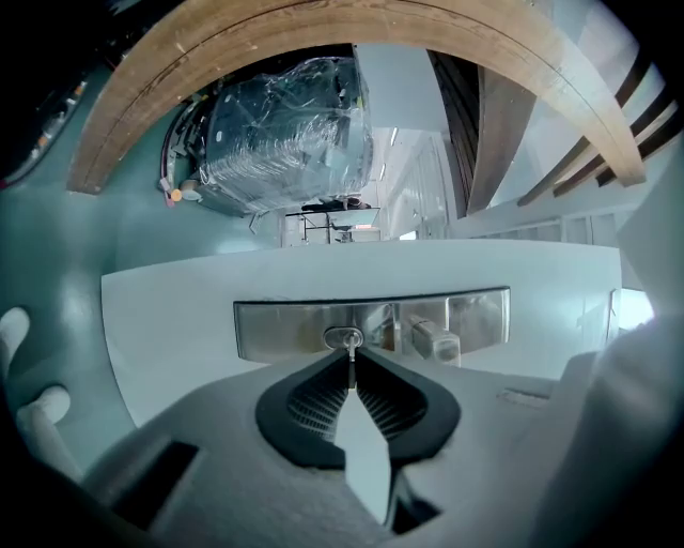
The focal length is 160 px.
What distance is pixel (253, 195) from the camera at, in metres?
0.821
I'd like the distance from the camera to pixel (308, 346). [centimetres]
13.7
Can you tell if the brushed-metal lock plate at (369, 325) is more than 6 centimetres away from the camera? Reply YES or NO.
YES
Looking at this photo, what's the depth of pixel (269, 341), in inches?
5.4
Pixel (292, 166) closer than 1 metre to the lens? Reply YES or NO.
YES
